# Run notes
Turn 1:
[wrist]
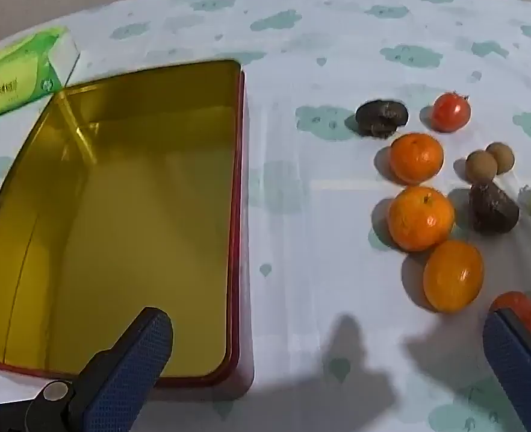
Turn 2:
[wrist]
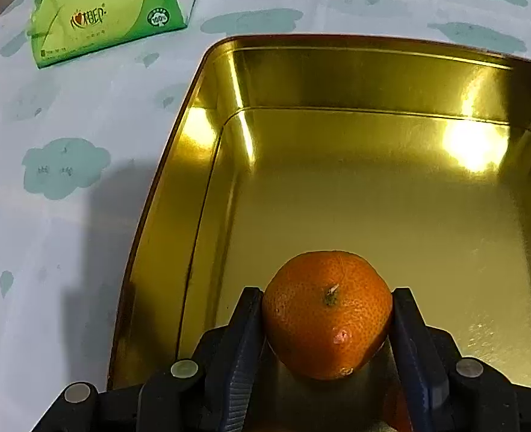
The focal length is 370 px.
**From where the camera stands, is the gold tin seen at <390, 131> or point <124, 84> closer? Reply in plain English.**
the gold tin seen at <390, 131>

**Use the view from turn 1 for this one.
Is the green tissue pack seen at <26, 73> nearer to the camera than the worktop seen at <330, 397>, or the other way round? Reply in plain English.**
Going with the worktop.

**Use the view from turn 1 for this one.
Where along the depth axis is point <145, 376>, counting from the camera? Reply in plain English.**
3.6 in, roughly.

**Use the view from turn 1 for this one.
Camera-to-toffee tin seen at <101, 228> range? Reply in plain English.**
9.9 in or so.

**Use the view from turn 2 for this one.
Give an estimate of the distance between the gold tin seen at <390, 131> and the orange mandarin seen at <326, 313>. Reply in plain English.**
~4.3 in

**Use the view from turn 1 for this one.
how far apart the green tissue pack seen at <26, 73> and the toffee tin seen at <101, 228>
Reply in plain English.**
They're about 9.8 in apart.

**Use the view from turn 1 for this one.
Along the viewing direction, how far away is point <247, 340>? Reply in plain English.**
Somewhere near 6.9 in.

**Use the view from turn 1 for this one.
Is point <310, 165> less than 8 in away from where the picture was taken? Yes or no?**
no

